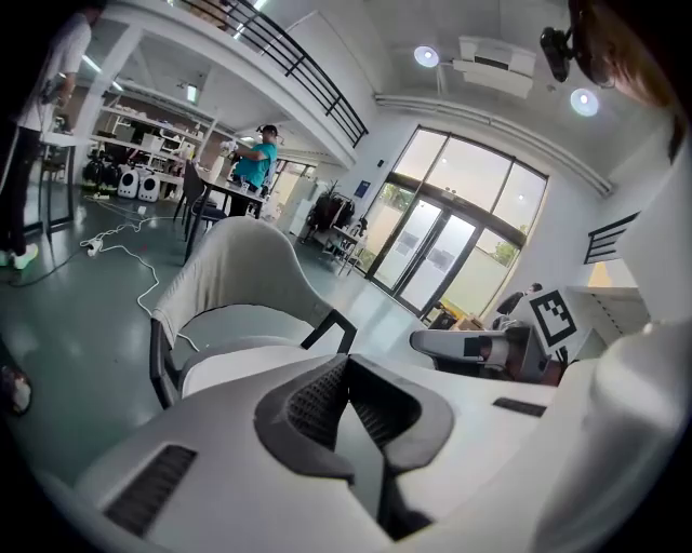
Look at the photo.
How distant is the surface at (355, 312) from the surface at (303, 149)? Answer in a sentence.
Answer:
The segment joining the surface at (303, 149) and the surface at (355, 312) has a length of 565cm.
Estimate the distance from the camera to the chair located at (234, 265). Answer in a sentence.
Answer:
The depth of the chair located at (234, 265) is 41cm.
